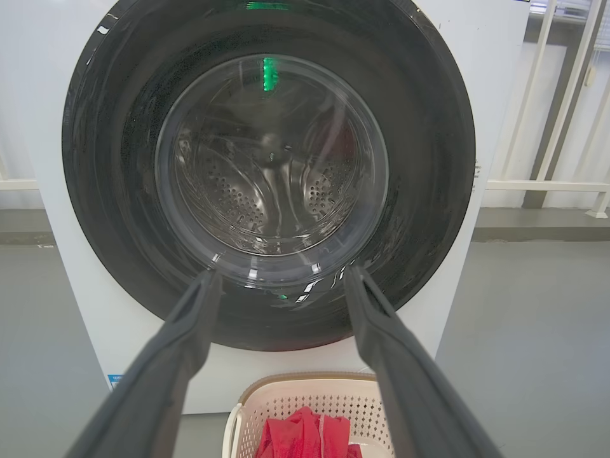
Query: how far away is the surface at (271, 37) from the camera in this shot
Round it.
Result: approximately 30 centimetres
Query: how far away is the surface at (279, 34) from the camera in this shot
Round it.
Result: approximately 30 centimetres
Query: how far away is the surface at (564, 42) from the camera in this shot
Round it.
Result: approximately 111 centimetres
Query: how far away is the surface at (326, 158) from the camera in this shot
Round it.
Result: approximately 41 centimetres
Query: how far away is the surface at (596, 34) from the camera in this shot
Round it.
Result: approximately 106 centimetres
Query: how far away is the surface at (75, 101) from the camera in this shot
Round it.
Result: approximately 29 centimetres
